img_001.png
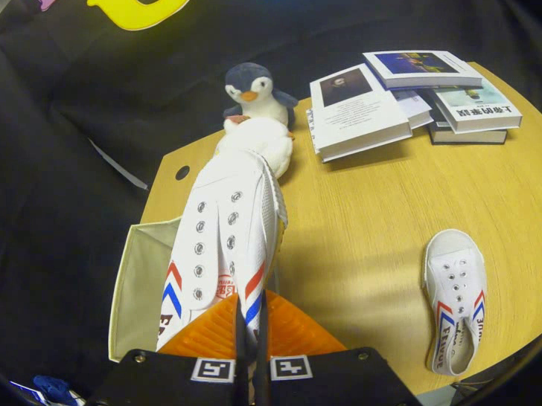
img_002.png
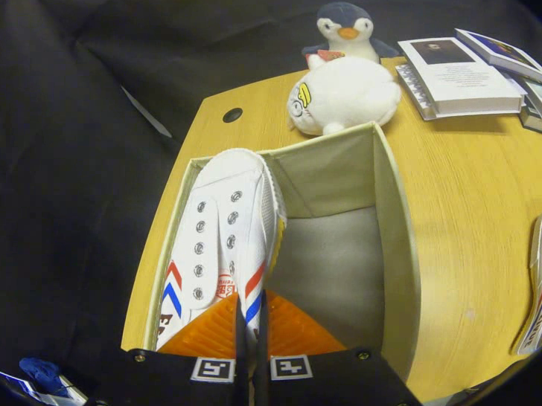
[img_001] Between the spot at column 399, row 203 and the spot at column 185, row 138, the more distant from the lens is the spot at column 185, row 138.
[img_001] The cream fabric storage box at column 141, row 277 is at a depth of 335 mm.
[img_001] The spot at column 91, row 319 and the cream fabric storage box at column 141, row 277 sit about 666 mm from each other.
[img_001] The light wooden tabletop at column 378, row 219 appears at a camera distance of 376 mm.
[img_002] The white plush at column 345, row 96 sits 324 mm from the camera.
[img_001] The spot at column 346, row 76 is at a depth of 491 mm.
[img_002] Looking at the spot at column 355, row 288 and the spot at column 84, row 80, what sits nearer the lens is the spot at column 355, row 288.
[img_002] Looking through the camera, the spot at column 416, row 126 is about 353 mm away.
